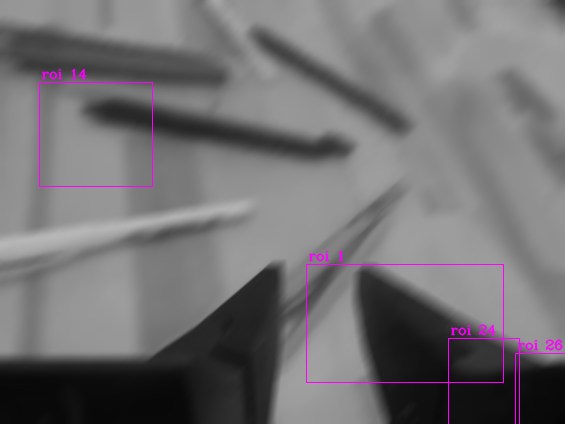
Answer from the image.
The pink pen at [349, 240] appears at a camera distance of 8.4 in.
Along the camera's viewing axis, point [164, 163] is 8.4 in out.
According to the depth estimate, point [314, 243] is 8.2 in from the camera.
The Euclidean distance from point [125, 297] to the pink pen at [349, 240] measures 4.6 in.
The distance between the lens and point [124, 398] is 1.4 in.
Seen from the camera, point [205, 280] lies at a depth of 7.1 in.
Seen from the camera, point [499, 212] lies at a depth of 10.3 in.
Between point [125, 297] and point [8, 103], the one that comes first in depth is point [125, 297].
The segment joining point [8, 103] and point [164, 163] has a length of 3.5 in.
